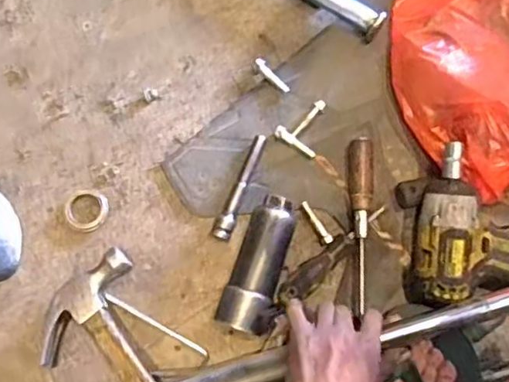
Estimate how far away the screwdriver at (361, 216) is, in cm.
64.9
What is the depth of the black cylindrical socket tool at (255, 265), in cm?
62.7
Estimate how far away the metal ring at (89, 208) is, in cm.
66.2
